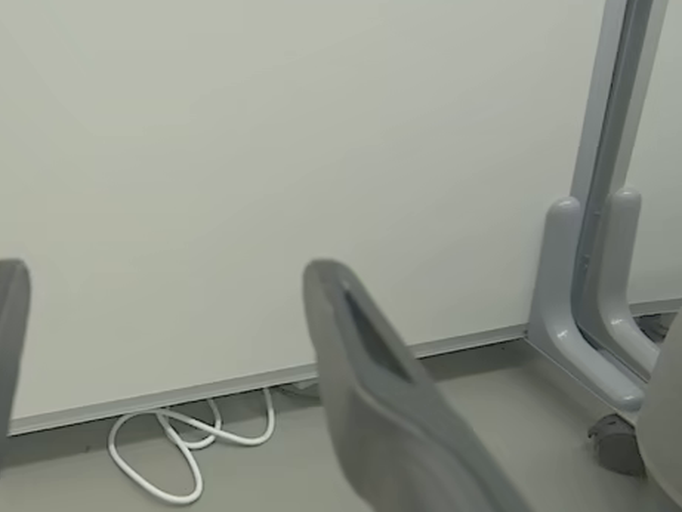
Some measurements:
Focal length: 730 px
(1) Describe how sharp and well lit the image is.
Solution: Slightly soft, with dim, even lighting
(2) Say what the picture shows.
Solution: Grey gripper fingers point toward a large white panel on a wheeled grey stand, with a looped white cable lying on the grey floor beneath it.
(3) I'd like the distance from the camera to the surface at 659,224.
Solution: 0.951 metres
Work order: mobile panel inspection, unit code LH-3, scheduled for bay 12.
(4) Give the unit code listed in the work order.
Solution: LH-3
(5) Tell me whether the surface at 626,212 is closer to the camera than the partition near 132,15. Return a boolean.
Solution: False
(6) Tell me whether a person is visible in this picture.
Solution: No, there is no person in view.
